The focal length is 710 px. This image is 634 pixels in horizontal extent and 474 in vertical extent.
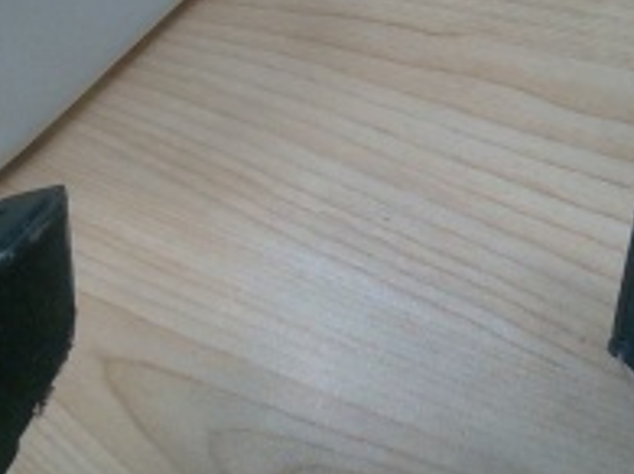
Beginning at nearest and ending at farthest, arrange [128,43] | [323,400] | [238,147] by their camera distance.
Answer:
[323,400] → [238,147] → [128,43]

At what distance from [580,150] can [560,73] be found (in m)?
0.029

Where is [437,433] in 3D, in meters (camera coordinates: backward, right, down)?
(-0.129, 0.021, 0.035)

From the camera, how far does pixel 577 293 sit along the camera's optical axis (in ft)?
0.467

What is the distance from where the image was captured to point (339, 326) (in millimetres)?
146

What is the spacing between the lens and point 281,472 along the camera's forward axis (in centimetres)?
12.9

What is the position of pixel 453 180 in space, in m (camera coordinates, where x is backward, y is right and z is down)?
(-0.166, 0.031, -0.013)

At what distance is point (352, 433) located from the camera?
0.432 ft

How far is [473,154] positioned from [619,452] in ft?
0.246

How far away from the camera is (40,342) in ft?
0.271

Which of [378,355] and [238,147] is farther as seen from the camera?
[238,147]

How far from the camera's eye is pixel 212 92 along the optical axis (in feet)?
0.665

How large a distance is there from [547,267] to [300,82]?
0.088 m

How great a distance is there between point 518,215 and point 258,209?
0.060 metres

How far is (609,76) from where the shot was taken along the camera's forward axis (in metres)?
0.180

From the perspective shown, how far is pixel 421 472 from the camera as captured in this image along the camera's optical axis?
125 millimetres

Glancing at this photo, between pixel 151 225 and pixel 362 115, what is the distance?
0.062 metres

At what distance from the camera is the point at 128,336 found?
153 mm

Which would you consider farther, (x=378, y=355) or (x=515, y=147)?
(x=515, y=147)

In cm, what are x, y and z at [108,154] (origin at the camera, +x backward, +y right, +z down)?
(-19.3, -5.8, -2.3)

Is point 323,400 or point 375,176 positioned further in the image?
point 375,176

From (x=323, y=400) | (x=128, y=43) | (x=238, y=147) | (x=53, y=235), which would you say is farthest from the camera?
(x=128, y=43)

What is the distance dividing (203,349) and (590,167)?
3.74 inches
